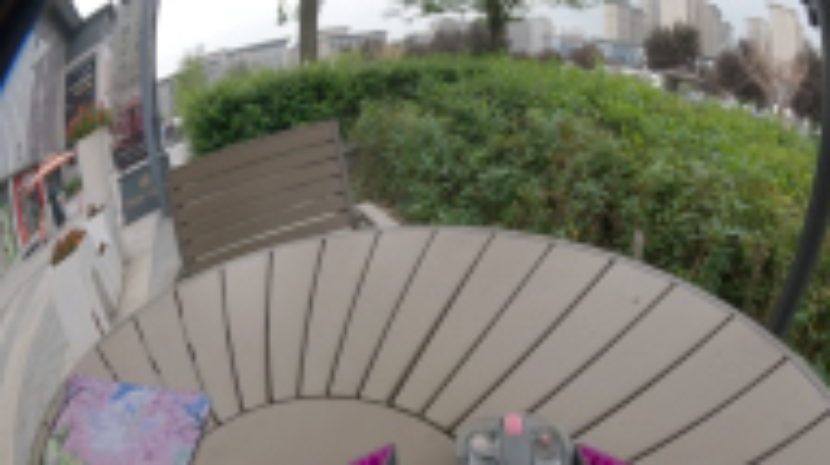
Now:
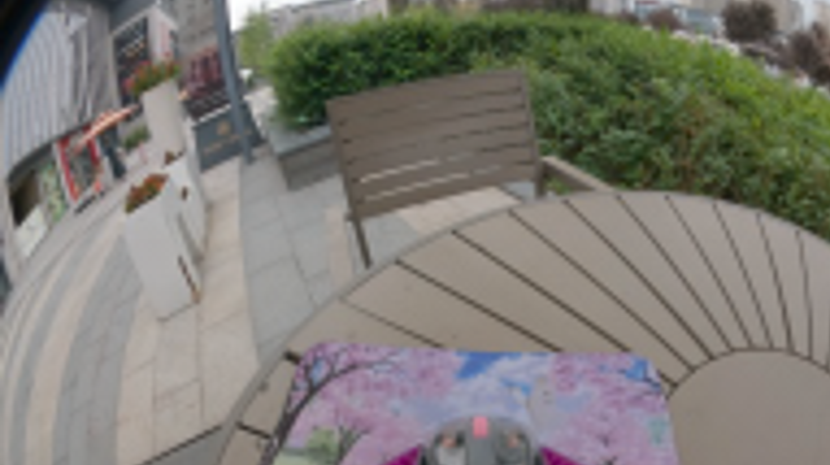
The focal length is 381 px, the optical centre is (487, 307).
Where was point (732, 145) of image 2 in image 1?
[608, 169]
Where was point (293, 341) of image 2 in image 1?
[72, 373]
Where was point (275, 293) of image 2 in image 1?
hidden
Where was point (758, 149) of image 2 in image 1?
[636, 169]
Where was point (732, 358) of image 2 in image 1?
[297, 401]
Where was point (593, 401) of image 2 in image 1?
[160, 426]
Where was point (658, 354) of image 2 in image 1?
[228, 392]
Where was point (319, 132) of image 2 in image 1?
hidden
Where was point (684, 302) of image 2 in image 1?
[290, 341]
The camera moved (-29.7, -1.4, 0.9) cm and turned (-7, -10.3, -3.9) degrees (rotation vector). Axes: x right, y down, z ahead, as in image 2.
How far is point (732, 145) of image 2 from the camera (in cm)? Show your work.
Same point in image 1: (608, 169)
Lens distortion: too large to triangulate
Estimated depth ~ 149.1 cm
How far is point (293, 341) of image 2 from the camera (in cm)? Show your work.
Same point in image 1: (72, 373)
Lens distortion: too large to triangulate
Estimated depth ~ 30.1 cm
